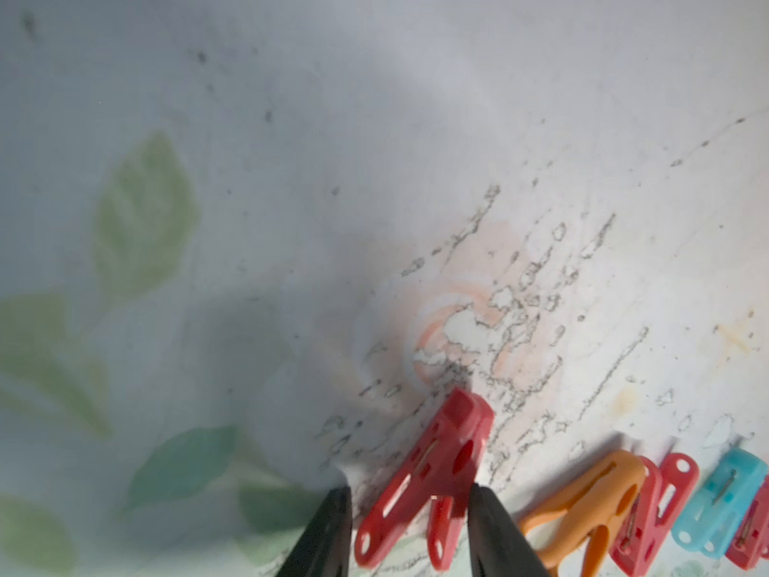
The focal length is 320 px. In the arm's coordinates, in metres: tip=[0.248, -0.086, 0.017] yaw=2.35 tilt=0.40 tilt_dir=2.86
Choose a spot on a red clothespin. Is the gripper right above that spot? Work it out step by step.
Red clothespin: at (436, 465)
Where the gripper would land: (409, 489)
Offset right in the picture ≈ 0.006 m
Offset up in the picture ≈ 0.010 m
Picture right, in the arm's axes = (cos(yaw), sin(yaw)) = (cos(2.35), sin(2.35)) = (-0.703, 0.711)
Picture up, in the arm's axes = (-sin(yaw), cos(yaw)) = (-0.711, -0.703)
Move = offset right · picture right + offset up · picture up = 0.006 · (-0.703, 0.711) + 0.010 · (-0.711, -0.703) = (-0.011, -0.003) m
Target = tip + move = (0.248, -0.086) + (-0.011, -0.003) = (0.237, -0.089) m
Length of the move = √((-0.011)² + (-0.003)²) = 0.011 m
Lined up (within 0.02 m)? 0.011 < 0.02, so yes
